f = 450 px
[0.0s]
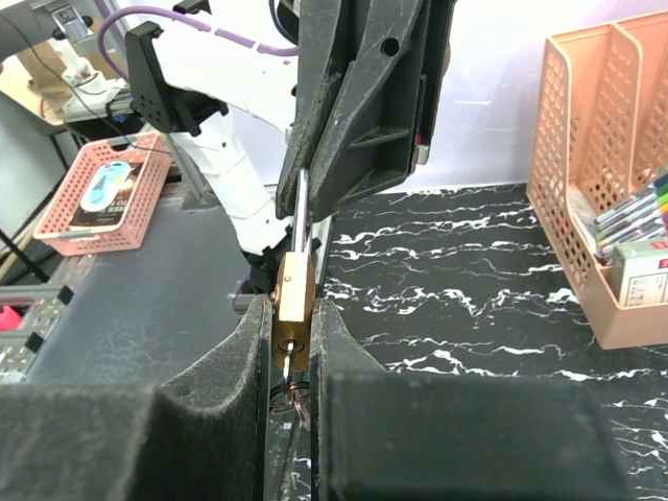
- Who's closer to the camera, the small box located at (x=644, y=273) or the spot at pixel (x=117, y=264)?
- The small box located at (x=644, y=273), by the look of it.
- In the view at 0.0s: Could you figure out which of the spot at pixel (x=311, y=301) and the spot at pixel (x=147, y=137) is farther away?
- The more distant is the spot at pixel (x=147, y=137).
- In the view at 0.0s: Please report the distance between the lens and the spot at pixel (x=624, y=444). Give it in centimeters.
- It's roughly 3.1 centimeters from the lens.
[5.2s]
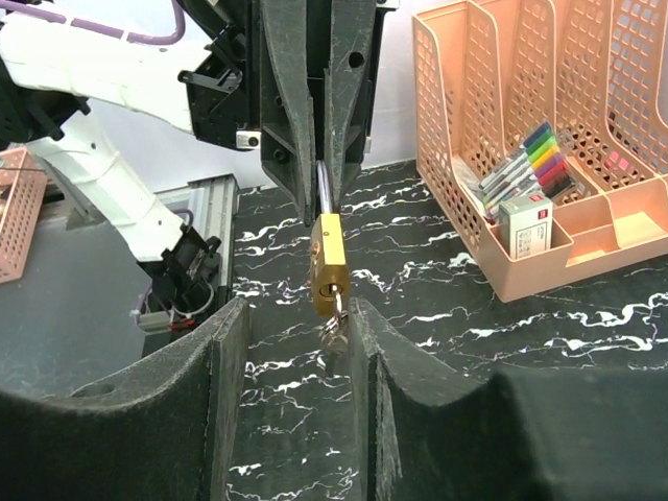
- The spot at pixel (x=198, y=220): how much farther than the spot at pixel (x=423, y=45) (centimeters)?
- It's 19.7 centimeters deeper.
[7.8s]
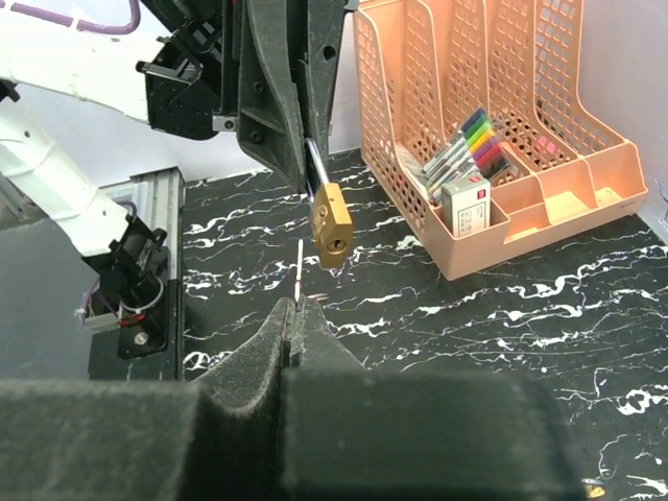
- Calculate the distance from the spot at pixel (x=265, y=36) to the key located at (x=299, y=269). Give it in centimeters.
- About 43.9 centimeters apart.
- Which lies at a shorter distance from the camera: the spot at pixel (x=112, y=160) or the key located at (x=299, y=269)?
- The key located at (x=299, y=269) is closer.
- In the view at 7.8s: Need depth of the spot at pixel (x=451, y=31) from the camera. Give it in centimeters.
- The camera is 71.9 centimeters from the spot at pixel (x=451, y=31).
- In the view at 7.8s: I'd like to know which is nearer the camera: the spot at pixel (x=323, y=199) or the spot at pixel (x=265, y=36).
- The spot at pixel (x=323, y=199) is closer to the camera.
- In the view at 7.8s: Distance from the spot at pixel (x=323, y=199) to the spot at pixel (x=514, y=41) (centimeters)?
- 66.4 centimeters
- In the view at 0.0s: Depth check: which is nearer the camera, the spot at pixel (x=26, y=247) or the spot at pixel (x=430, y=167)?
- The spot at pixel (x=430, y=167) is closer.
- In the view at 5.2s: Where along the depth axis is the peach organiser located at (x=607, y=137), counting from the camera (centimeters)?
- 69.3 centimeters.
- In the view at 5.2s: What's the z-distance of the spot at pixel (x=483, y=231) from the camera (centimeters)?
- Looks like 61.6 centimeters.
